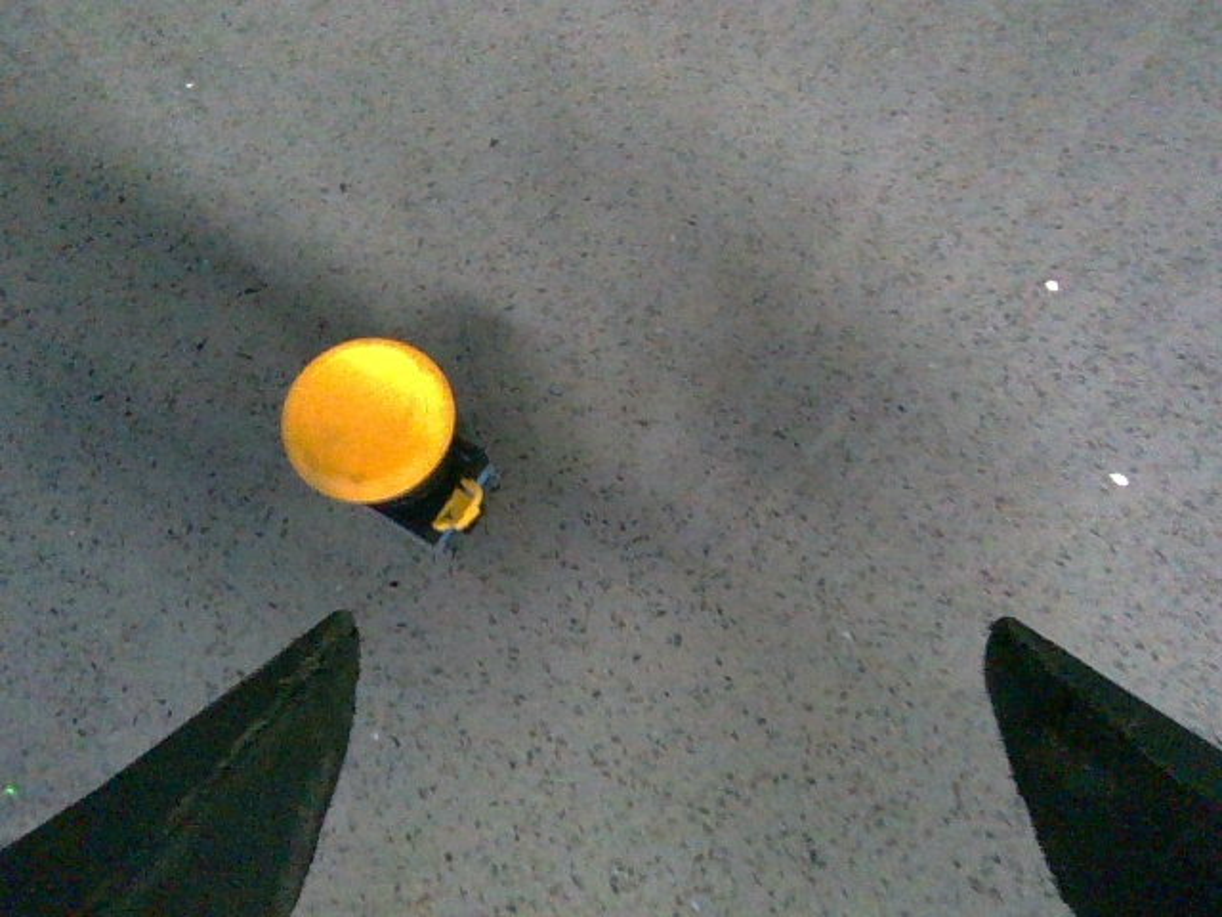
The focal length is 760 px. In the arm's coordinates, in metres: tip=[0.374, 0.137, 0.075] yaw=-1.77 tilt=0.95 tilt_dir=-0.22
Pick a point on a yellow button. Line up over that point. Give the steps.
Yellow button: at (371, 415)
Going straight down, the gripper lands at: (622, 730)
Error right in the picture ≈ -0.060 m
Error up in the picture ≈ 0.058 m
Picture right, in the arm's axes = (cos(yaw), sin(yaw)) = (cos(-1.77), sin(-1.77)) = (-0.198, -0.980)
Picture up, in the arm's axes = (-sin(yaw), cos(yaw)) = (0.980, -0.198)
Move = error right * picture right + error up * picture up = -0.060 * (-0.198, -0.980) + 0.058 * (0.980, -0.198) = (0.069, 0.047) m
New position = tip + move = (0.374, 0.137) + (0.069, 0.047) = (0.443, 0.184) m
Distance to move = sqrt(0.069^2 + 0.047^2) = 0.083 m
Already lined up (within 0.02 m)? 0.083 >= 0.02, so no
